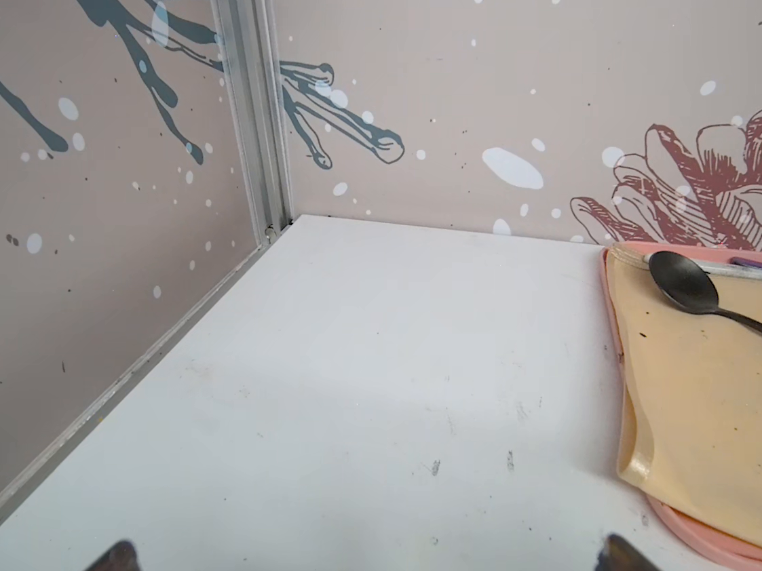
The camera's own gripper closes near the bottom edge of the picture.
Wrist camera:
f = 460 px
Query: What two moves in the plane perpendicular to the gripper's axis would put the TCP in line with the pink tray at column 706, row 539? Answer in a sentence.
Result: You'd move 14.6 centimetres to the right and 8.4 centimetres down.
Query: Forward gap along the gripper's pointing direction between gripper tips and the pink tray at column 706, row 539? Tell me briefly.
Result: Looks like 6.7 centimetres.
